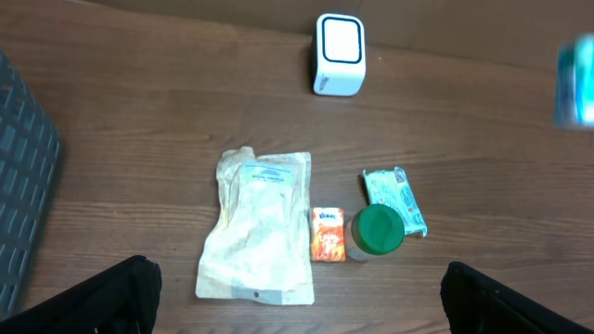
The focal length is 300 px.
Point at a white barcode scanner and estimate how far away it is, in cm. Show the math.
Location: (339, 35)
Opposite edges: (312, 55), (365, 55)
Apparent size = 365 − 312 = 53 px
Actual size ≈ 9.4 cm
Depth = focal length × actual size / apparent size = 300 × 9.4 / 53 = 53.2 cm
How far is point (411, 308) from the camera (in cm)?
44.7
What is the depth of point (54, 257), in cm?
38.3
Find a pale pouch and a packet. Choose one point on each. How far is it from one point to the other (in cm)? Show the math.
Pale pouch: pixel (254, 267), depth ≈ 40.3 cm
Packet: pixel (327, 216), depth ≈ 44.2 cm
Offset in the image plane ≈ 11.8 cm
Depth offset = 44.2 − 40.3 = 3.9 cm
Distance = √(offset in the image plane² + depth offset²) = √(11.8² + 3.9²) = 12.4 cm
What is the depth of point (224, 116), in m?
0.51
